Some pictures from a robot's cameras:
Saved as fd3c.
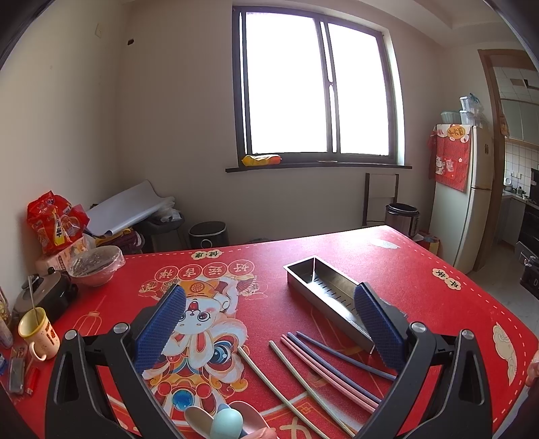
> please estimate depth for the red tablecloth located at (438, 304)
324 mm
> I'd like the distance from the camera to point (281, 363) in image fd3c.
276 mm
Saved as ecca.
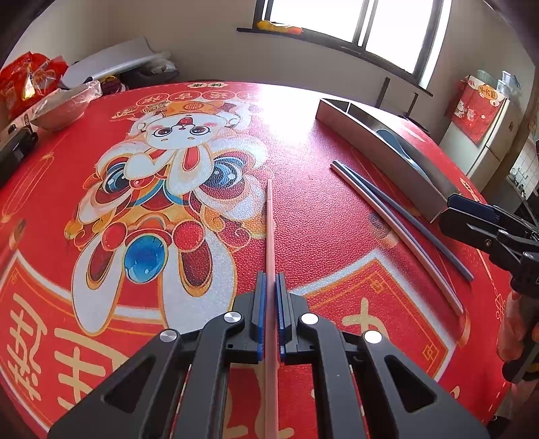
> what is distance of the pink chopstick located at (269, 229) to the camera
158 mm
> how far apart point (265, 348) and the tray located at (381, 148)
270 mm
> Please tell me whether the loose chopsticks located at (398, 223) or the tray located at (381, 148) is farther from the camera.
the tray
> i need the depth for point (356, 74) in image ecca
1013 mm
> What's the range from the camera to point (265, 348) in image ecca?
103 mm
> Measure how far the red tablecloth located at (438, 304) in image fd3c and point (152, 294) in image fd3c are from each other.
682 mm
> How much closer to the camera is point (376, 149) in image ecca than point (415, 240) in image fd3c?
999 mm
